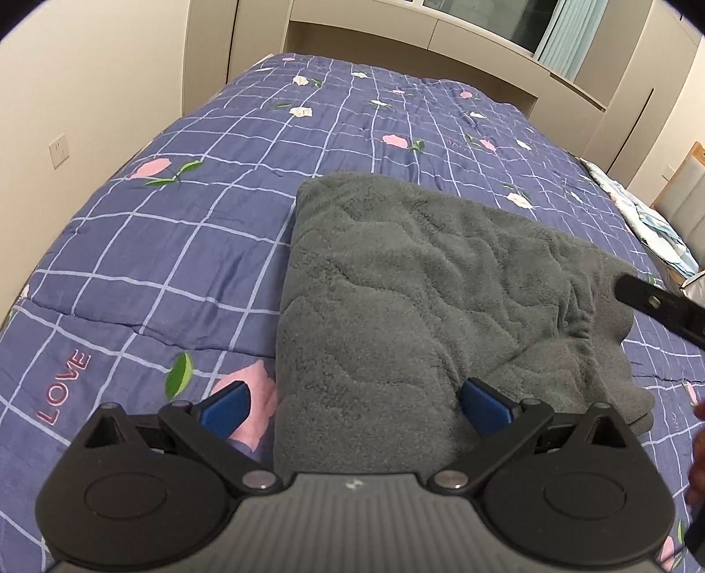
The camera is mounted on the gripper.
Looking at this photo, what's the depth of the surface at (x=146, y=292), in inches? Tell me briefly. The surface at (x=146, y=292) has a depth from the camera of 7.7 in.
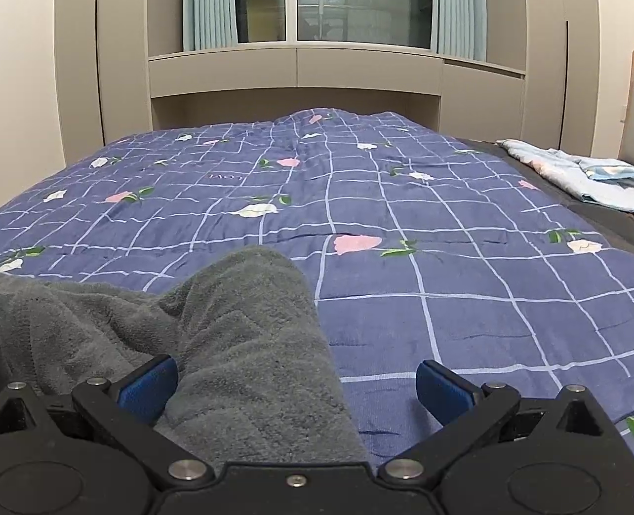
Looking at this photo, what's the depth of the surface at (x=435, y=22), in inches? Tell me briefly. The surface at (x=435, y=22) has a depth from the camera of 69.1 in.
